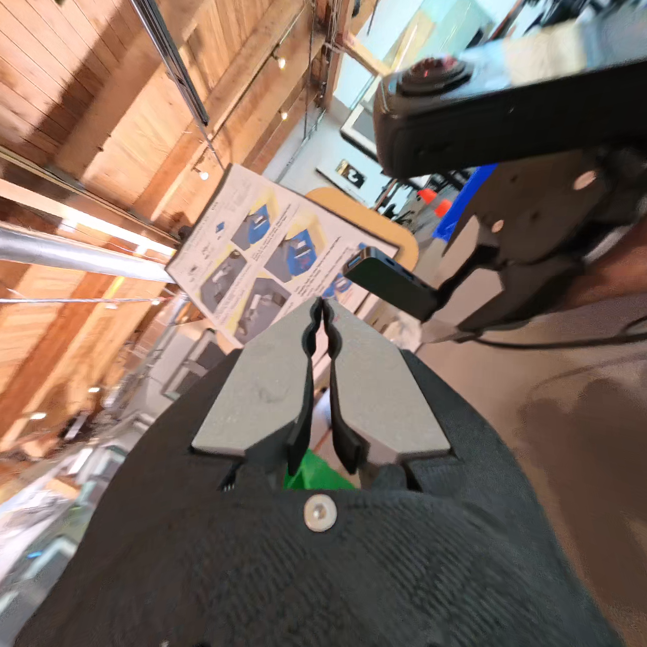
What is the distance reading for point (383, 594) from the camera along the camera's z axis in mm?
41

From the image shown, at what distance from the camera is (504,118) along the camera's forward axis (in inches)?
3.43

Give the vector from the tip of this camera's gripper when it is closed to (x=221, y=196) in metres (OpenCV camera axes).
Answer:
(-0.223, -0.262, 0.439)

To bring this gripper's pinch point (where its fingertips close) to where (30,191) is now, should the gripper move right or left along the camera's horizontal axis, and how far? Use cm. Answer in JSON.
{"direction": "left", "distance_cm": 217.0}

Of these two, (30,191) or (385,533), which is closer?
(385,533)

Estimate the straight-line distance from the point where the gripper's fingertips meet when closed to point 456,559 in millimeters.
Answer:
123

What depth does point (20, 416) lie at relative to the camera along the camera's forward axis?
3.708 metres

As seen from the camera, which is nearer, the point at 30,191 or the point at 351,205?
the point at 351,205

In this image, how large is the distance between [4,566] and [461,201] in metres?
8.512

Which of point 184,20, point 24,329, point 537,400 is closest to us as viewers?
point 537,400

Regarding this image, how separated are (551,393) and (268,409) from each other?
0.815 feet

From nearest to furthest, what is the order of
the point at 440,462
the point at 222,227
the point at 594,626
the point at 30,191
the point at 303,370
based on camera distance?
the point at 594,626, the point at 440,462, the point at 303,370, the point at 222,227, the point at 30,191

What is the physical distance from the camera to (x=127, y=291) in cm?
482.0

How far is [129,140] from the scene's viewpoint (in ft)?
9.958

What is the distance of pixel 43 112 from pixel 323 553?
355.5cm

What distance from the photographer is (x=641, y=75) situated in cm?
7.7

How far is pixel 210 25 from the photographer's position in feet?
10.021

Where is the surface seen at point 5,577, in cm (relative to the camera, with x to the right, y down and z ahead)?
(-554.1, 442.4, 473.6)

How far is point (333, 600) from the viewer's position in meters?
0.040

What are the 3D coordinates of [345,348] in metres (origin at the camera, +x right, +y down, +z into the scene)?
(0.008, 0.009, 0.096)

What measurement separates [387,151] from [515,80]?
4.0 centimetres

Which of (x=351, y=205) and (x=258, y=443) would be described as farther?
(x=351, y=205)

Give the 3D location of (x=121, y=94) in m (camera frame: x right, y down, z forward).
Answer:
(-1.841, -2.080, 2.470)

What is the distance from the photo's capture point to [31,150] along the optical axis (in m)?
2.264

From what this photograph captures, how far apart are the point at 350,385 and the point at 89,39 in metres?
3.608

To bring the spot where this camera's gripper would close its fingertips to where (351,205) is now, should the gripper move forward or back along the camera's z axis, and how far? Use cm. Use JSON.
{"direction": "forward", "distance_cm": 29.0}

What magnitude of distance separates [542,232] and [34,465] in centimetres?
695.2
